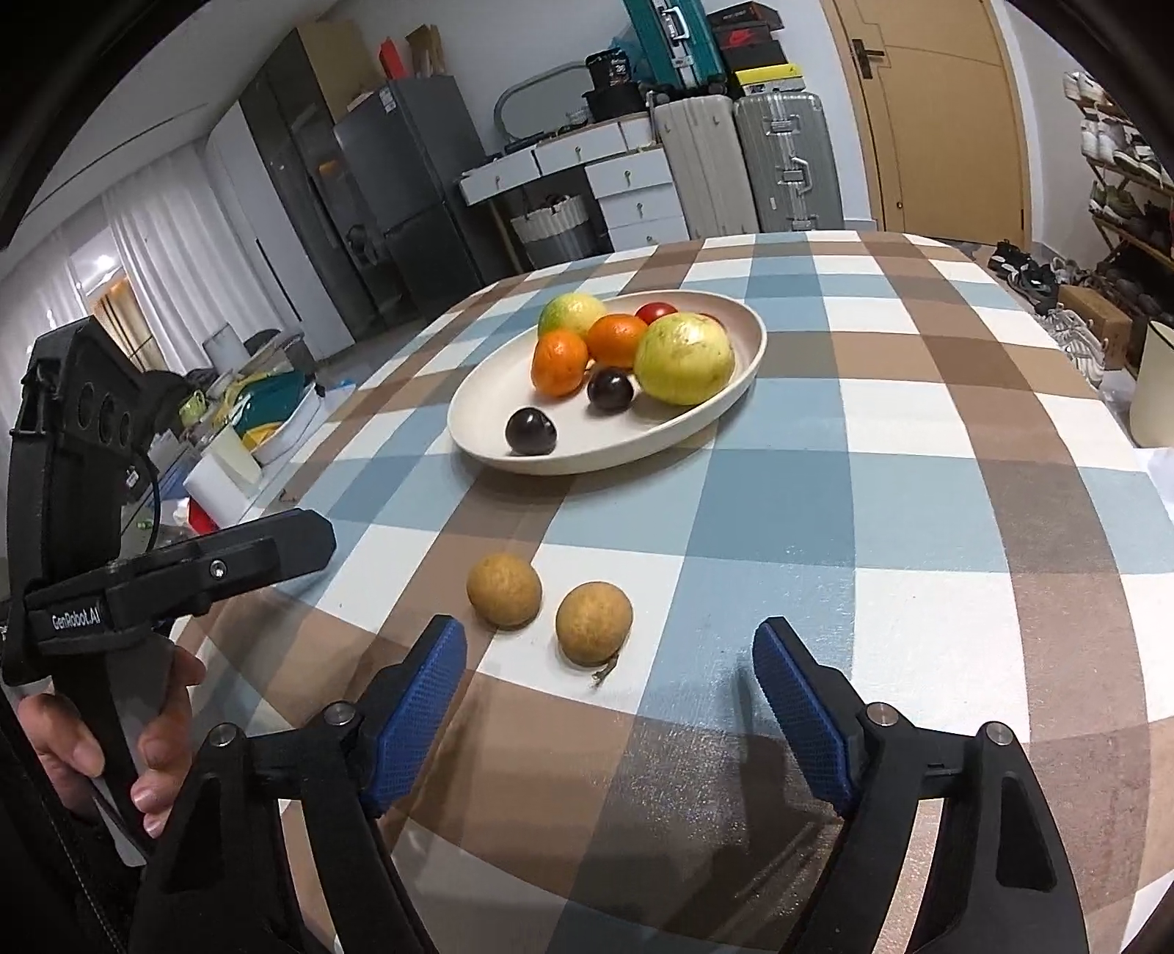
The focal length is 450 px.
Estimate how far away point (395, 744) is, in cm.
6.7
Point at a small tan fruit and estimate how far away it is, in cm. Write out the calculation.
Location: (503, 588)
Opposite edges: (477, 562), (533, 618)
Span in the image = √((533 - 477)² + (618 - 562)²) = 79 px
Real span ≈ 2.9 cm
Distance = focal length × real span / span in the image = 450 × 2.9 / 79 = 16.5 cm
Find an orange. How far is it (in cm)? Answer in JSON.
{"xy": [560, 352], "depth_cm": 25.5}
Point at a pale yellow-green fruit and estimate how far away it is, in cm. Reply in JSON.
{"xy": [687, 352], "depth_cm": 20.1}
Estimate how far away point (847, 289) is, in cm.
30.2
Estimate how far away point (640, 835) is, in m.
0.104
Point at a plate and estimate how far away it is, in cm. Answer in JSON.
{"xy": [609, 448], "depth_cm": 18.7}
